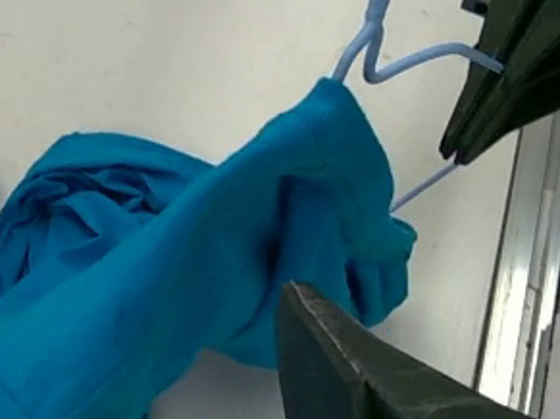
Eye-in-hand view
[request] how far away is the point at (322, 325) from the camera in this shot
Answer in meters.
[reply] 0.120 meters
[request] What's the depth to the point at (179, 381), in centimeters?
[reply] 51.7 centimeters
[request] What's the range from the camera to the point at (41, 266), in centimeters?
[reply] 49.1 centimeters
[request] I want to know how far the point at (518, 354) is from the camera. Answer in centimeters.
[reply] 52.1 centimeters
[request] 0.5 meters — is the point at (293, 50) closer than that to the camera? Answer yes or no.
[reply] no
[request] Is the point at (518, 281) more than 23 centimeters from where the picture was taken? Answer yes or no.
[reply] yes
